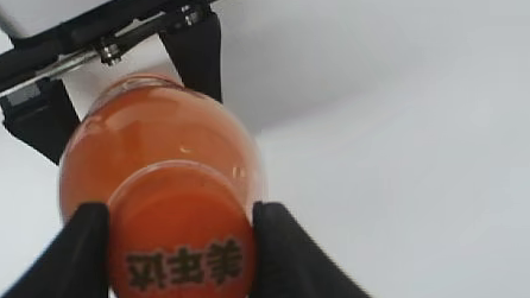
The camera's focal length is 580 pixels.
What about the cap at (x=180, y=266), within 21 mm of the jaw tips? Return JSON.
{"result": true}
